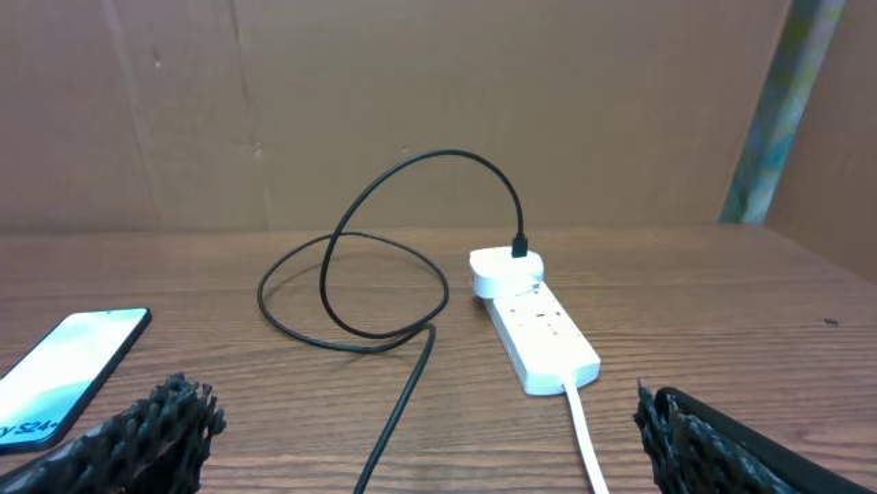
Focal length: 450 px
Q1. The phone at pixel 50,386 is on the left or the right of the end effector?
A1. left

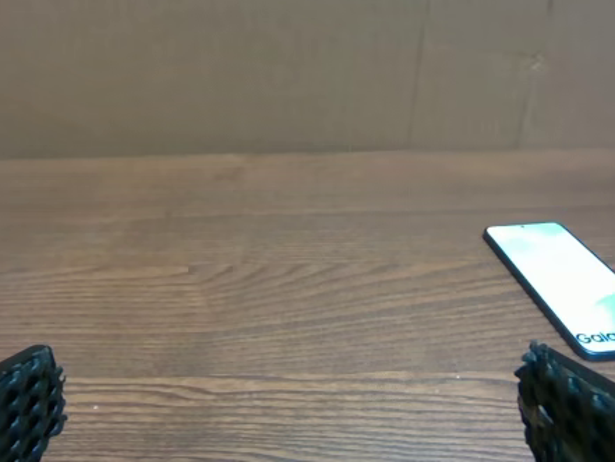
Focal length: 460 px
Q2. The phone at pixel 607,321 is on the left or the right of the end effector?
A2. right

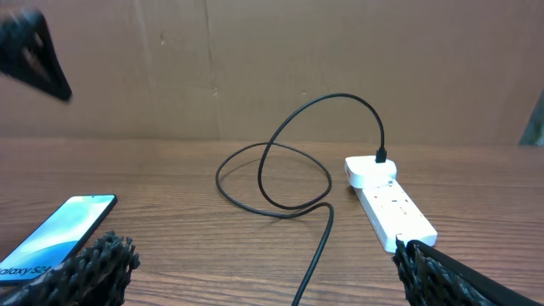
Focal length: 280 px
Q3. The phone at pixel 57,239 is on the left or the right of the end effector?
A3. left

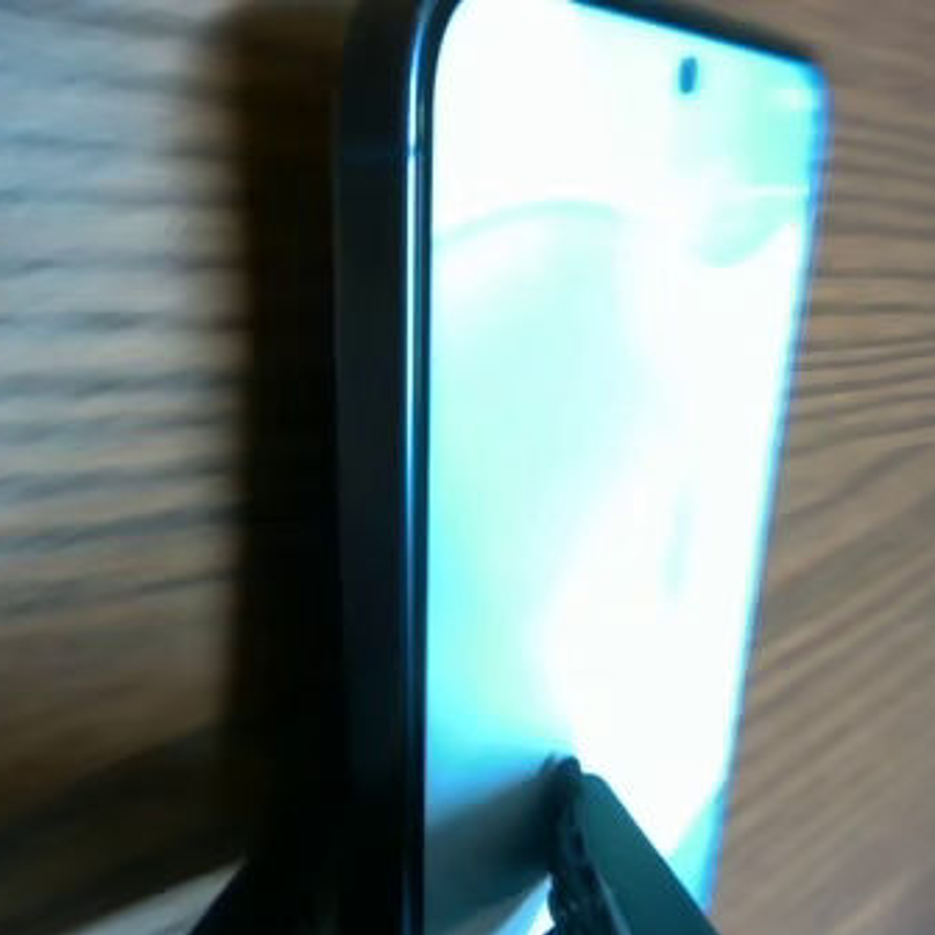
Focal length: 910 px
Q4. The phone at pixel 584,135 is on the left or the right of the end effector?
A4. right

